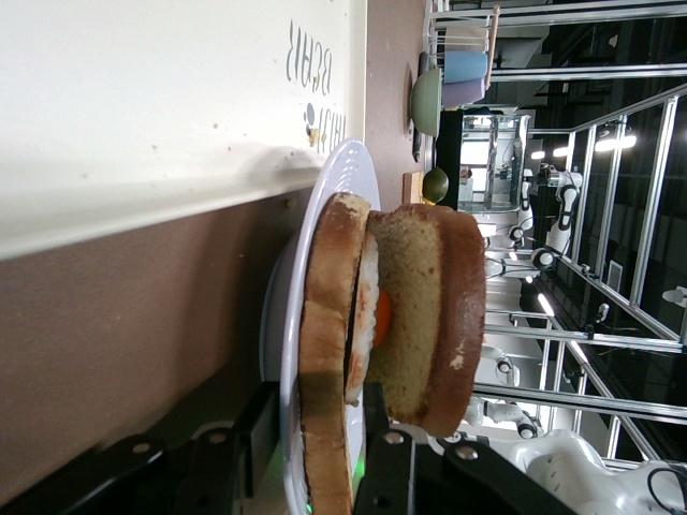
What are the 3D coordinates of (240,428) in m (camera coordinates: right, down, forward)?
(-0.031, 0.049, 0.122)

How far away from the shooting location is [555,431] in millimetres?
825

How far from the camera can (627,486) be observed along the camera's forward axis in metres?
0.667

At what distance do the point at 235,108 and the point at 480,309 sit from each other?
127mm

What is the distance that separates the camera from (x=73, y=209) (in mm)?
94

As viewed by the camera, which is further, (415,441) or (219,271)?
(219,271)

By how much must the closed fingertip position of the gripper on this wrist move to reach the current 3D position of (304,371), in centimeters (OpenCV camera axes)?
(-0.7, -1.8, 0.4)

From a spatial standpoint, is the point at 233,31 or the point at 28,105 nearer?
the point at 28,105

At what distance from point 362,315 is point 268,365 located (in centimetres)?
5.1

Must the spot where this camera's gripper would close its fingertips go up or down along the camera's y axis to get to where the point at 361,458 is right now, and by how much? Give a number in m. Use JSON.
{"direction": "down", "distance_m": 0.079}

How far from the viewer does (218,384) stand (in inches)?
6.63

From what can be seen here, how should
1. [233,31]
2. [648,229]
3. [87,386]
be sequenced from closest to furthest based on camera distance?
1. [87,386]
2. [233,31]
3. [648,229]

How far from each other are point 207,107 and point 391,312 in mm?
118

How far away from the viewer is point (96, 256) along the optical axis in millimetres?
105

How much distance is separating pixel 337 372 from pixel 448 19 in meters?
1.189

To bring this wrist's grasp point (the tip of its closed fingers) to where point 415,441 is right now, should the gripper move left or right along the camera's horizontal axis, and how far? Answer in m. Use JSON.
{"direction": "right", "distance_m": 0.032}

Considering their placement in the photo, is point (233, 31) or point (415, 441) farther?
point (233, 31)

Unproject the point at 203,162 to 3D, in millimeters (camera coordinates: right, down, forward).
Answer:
(-50, -35, 146)

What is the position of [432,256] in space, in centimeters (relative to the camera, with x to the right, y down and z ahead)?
(3.7, -0.2, 18.0)

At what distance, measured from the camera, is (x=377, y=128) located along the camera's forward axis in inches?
19.48

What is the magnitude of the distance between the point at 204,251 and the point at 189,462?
0.072 metres

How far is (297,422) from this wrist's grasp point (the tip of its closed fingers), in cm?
1.1

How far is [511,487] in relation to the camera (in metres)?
0.096

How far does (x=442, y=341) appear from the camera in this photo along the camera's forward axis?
0.549 ft

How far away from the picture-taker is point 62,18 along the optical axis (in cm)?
9.0

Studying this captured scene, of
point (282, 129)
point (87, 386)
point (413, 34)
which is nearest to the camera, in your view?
point (87, 386)
